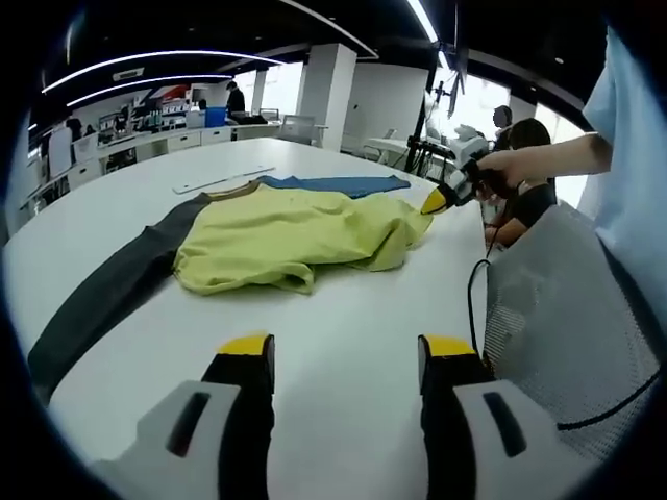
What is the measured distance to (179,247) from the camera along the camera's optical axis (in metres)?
0.218

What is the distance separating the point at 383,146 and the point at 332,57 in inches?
114.13

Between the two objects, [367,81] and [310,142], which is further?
[367,81]

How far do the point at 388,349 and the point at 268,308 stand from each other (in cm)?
11.5

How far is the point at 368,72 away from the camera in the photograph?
407.1 cm

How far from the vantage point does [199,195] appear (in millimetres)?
349

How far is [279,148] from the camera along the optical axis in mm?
858

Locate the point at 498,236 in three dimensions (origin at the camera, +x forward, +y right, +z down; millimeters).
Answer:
(718, 618, -27)

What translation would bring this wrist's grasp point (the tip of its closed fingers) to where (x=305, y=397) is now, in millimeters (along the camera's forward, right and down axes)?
(2, -24, 59)

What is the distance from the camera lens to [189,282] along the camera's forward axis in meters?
0.185

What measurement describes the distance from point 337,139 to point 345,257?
4802 millimetres

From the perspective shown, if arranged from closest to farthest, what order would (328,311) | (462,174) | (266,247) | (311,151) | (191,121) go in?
(328,311) → (266,247) → (462,174) → (311,151) → (191,121)

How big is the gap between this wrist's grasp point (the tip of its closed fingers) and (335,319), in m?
0.073

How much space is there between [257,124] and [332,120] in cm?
217.9

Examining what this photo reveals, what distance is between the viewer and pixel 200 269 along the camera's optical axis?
0.202m

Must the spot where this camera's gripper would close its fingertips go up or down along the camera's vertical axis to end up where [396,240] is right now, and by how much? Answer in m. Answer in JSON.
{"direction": "up", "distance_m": 0.055}

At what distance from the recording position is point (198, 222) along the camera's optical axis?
0.276 metres

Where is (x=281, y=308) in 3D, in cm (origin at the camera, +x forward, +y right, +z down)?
(19.3, -5.8, 6.1)

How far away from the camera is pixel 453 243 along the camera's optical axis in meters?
0.367

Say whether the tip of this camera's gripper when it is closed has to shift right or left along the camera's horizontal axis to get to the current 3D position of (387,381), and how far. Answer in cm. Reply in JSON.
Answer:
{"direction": "right", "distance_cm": 3.7}

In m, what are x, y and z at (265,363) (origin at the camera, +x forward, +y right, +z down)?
(0.084, -0.036, 0.054)

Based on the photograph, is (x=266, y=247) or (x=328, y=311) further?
(x=266, y=247)

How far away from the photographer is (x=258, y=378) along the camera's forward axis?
0.237ft

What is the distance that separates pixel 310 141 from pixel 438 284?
2.928 meters

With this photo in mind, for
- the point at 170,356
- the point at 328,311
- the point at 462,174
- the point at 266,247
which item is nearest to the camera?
the point at 170,356

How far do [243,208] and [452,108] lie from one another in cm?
177.1

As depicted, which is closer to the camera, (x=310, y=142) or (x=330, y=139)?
(x=310, y=142)
